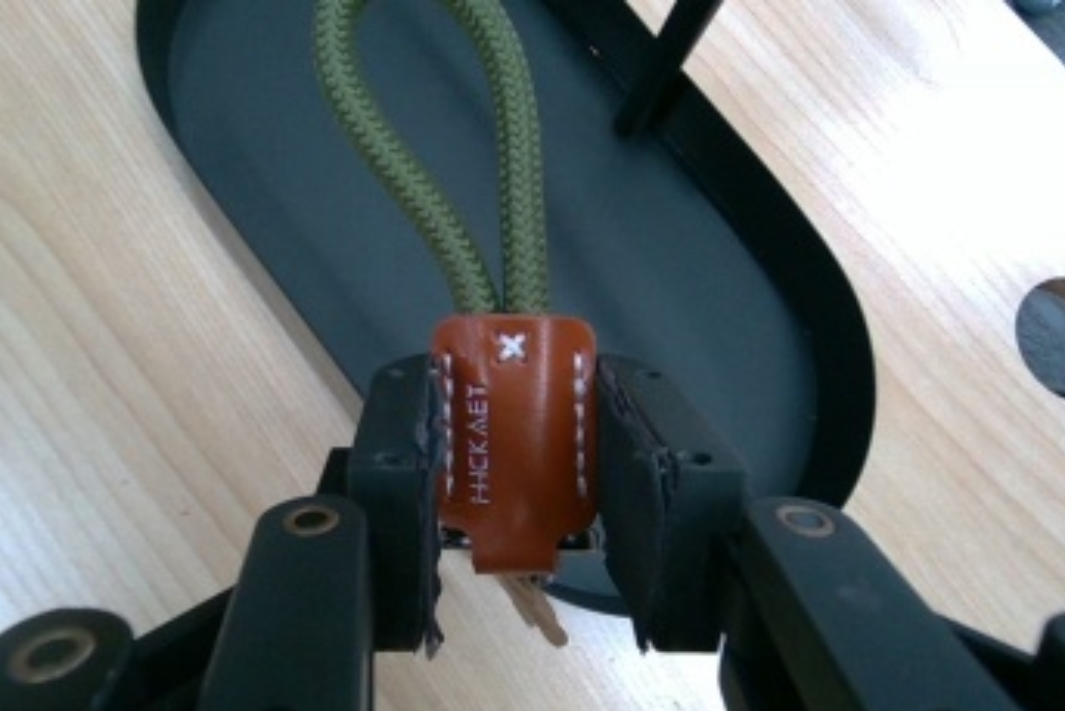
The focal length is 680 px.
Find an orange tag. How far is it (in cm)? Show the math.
Position in the image: (516, 361)
Endpoints: (513, 315), (513, 572)
Apparent span = 572 − 315 = 257 px
Physical span ≈ 3.7 cm
Depth = focal length × physical span ÷ apparent span = 680 × 3.7 ÷ 257 = 9.8 cm
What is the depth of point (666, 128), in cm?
25.1
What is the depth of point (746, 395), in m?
0.241
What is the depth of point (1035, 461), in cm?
24.7
